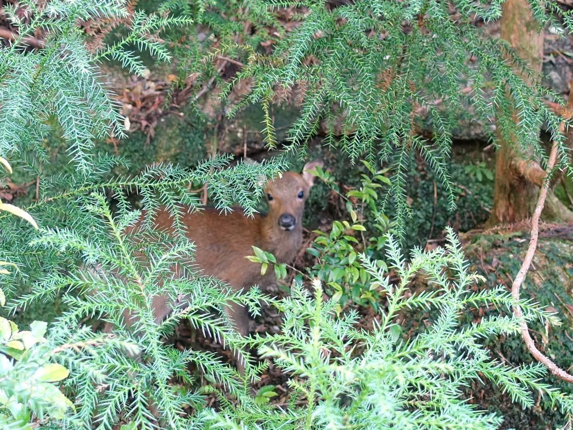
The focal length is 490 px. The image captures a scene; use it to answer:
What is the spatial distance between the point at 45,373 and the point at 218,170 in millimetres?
1785

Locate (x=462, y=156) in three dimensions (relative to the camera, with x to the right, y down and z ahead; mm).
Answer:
(1910, -638, 5312)

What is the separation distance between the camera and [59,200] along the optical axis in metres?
3.26

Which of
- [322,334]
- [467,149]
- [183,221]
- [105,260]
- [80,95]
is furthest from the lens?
[467,149]

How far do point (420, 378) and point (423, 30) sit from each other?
2.40m

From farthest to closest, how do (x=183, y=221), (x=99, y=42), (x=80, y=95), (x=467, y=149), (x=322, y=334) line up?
1. (x=467, y=149)
2. (x=183, y=221)
3. (x=99, y=42)
4. (x=80, y=95)
5. (x=322, y=334)

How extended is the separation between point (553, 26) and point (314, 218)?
300 cm

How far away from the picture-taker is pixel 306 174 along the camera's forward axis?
491 centimetres

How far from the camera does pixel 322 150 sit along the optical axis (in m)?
5.31

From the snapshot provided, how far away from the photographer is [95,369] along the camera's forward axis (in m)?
1.57

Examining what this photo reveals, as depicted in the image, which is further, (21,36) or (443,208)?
(443,208)

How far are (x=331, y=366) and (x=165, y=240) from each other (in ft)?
5.25

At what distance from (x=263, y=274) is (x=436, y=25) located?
2.54 m

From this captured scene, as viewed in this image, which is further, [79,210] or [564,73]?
[564,73]

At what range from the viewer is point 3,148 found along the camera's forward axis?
2.13 meters

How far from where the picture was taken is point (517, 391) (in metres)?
1.86

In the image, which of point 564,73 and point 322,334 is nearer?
point 322,334

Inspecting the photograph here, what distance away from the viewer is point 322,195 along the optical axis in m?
5.27

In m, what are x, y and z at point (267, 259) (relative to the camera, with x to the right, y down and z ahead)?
(-0.16, 0.37, 4.10)

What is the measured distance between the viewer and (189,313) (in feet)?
6.94

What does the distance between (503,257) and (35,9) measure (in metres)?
3.41

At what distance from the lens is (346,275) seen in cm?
409

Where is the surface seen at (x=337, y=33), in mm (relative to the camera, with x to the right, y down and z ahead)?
(316, -1120, 3021)
